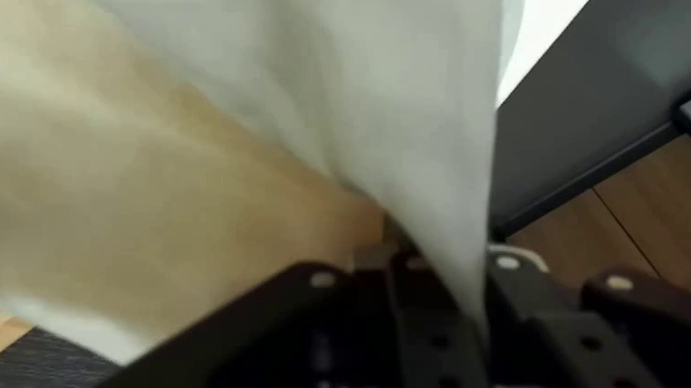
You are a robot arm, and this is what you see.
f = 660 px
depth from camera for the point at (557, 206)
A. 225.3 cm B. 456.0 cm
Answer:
A
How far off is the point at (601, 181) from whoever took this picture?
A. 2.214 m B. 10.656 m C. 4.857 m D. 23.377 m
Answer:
A
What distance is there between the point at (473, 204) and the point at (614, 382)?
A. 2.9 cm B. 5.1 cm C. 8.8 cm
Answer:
B
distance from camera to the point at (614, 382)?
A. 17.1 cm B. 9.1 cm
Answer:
B
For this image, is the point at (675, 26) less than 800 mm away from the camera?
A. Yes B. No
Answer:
B
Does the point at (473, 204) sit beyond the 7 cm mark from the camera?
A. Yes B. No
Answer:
A
